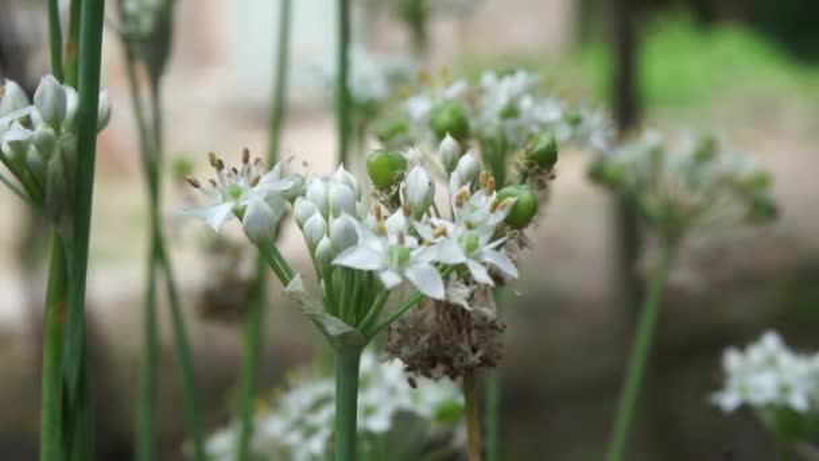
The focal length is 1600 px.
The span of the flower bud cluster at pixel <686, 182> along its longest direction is 4cm.
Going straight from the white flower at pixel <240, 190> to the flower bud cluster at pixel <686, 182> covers 15cm.
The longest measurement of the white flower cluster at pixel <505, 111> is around 3cm.
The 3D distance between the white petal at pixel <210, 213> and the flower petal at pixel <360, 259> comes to 2cm.
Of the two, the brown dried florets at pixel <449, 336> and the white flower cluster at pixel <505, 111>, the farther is the white flower cluster.
